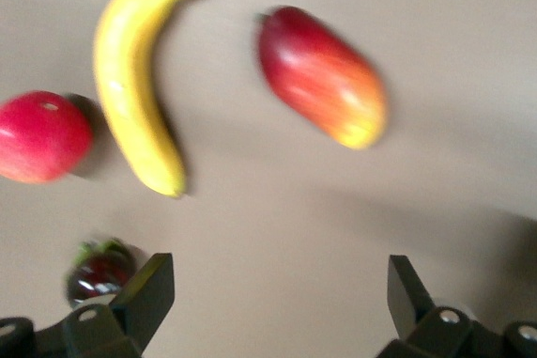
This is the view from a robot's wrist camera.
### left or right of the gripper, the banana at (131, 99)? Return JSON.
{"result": "left"}

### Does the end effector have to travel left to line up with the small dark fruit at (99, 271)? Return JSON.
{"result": true}

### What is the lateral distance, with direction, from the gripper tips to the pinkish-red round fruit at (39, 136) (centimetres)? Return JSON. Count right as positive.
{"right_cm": -20}

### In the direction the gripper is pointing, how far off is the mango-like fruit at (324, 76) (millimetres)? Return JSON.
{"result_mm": 96}

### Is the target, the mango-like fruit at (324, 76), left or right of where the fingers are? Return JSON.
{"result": "right"}

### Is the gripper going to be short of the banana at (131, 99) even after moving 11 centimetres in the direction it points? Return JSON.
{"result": true}

